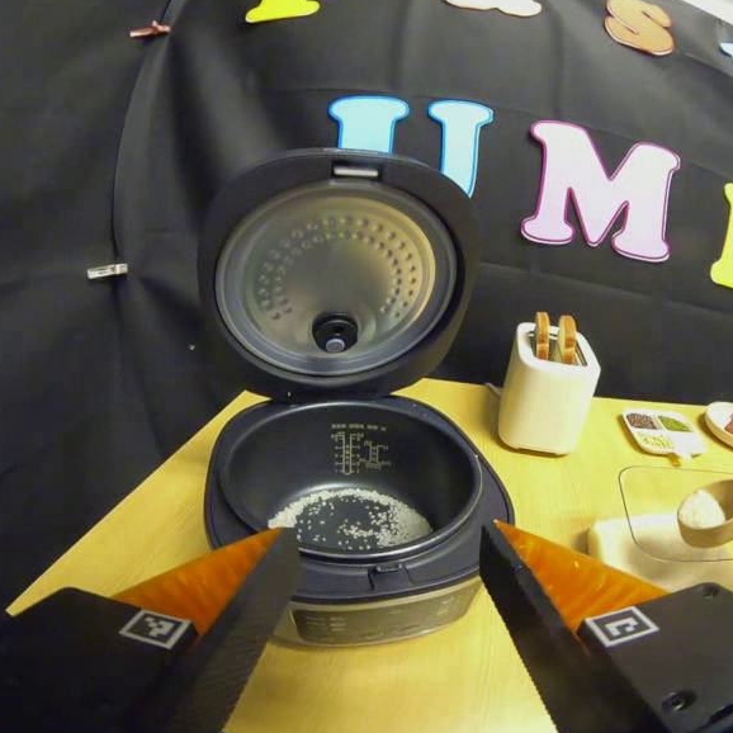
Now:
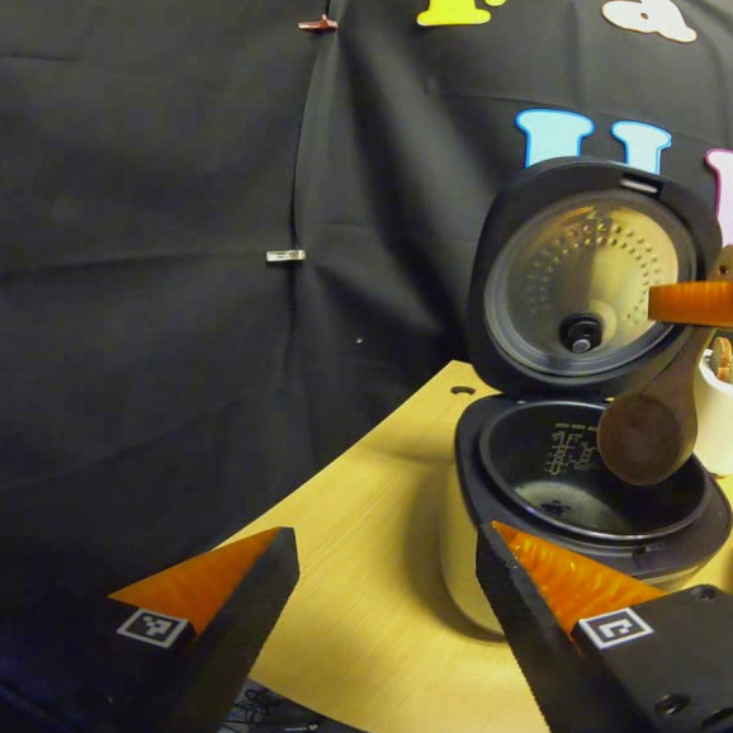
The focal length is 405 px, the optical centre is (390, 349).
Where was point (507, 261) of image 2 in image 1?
[233, 266]
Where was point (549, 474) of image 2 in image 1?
[341, 476]
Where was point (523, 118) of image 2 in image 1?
[336, 107]
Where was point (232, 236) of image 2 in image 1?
[52, 258]
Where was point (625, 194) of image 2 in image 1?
[346, 183]
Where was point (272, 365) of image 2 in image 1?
[108, 382]
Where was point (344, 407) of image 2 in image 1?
[185, 416]
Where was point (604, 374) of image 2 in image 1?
[376, 370]
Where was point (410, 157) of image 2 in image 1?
[221, 158]
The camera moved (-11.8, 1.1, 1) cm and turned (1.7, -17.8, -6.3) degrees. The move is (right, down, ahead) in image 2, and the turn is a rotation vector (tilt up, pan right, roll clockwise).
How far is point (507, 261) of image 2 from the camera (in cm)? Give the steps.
Same point in image 1: (233, 266)
Lens distortion: too large to triangulate
Estimated depth ≈ 32.2 cm
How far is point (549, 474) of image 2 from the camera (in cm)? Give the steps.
Same point in image 1: (341, 476)
Lens distortion: too large to triangulate
Estimated depth ≈ 40.7 cm
